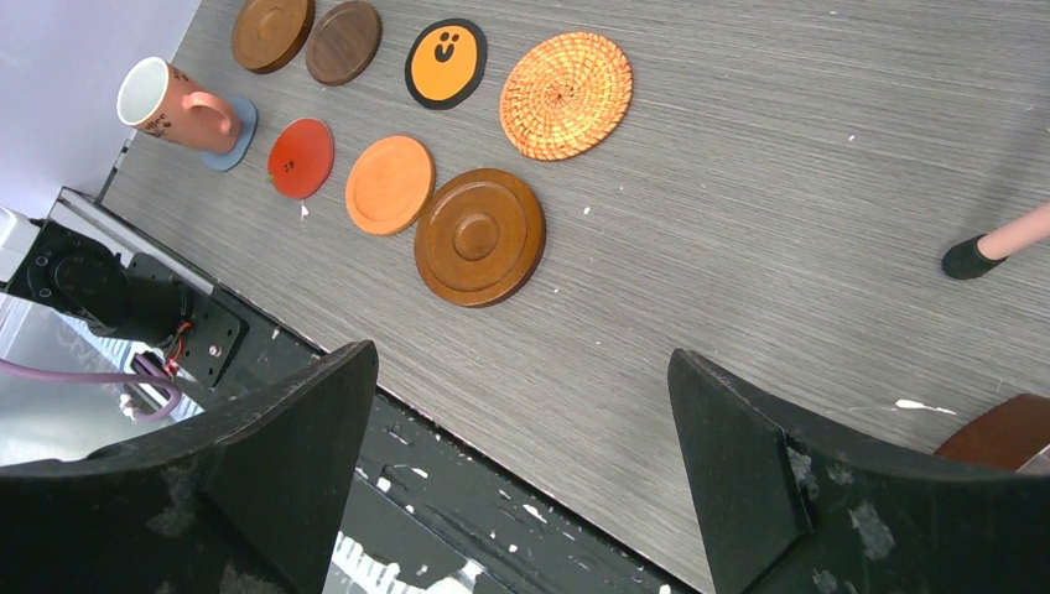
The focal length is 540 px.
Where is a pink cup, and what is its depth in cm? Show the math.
Position in the image: (165, 105)
Opposite edges: (167, 140), (193, 80)
Size in the image = √((193 - 167)² + (140 - 80)²) = 65 px
Actual size ≈ 6.2 cm
Distance = focal length × actual size / size in the image = 540 × 6.2 / 65 = 51.5 cm
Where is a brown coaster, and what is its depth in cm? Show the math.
Position in the image: (483, 225)
Opposite edges: (479, 170), (479, 306)
Size in the image = 306 - 170 = 136 px
Actual size ≈ 10.9 cm
Distance = focal length × actual size / size in the image = 540 × 10.9 / 136 = 43.3 cm
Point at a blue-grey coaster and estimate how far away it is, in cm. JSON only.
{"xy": [217, 161], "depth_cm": 56.4}
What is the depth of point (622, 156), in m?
0.387
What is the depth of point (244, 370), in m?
0.488
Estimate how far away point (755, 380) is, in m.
0.324
